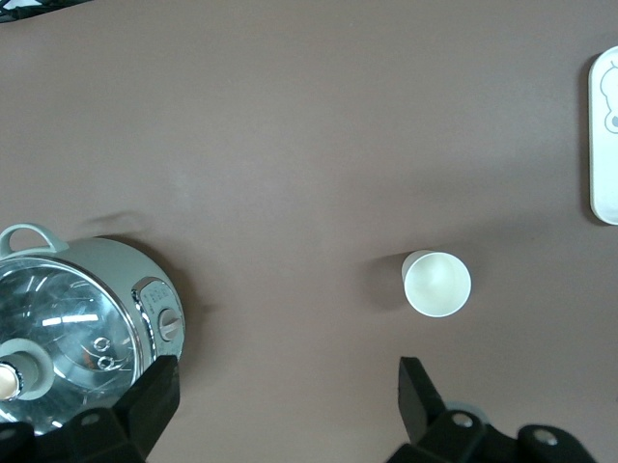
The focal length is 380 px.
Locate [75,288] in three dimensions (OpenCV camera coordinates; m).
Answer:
(-0.301, 0.068, 0.474)

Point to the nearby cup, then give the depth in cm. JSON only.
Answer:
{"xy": [436, 284], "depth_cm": 46.0}

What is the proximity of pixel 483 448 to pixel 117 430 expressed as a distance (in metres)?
0.097

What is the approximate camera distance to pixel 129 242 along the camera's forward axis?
547 millimetres

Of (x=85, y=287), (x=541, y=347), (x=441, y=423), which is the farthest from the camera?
(x=541, y=347)

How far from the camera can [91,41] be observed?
0.514 meters

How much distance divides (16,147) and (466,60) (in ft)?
2.104

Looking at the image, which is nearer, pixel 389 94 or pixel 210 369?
pixel 389 94

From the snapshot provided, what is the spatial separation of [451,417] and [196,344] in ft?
1.686

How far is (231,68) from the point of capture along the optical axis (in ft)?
1.655

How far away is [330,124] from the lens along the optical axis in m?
0.504

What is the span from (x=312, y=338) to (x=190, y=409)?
225 mm

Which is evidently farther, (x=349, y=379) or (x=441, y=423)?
(x=349, y=379)

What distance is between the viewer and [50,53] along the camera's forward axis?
52.0 centimetres

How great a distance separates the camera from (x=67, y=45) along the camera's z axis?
0.517 meters

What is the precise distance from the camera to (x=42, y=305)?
462mm

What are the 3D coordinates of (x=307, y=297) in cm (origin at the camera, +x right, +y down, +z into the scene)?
(-0.6, 8.9, 53.8)

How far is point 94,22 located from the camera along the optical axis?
1.675ft
